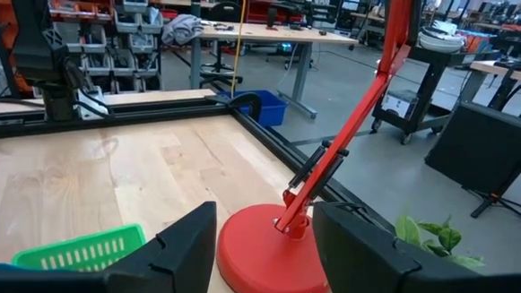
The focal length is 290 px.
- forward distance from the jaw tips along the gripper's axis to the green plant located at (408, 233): 0.07 metres
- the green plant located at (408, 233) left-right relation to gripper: right
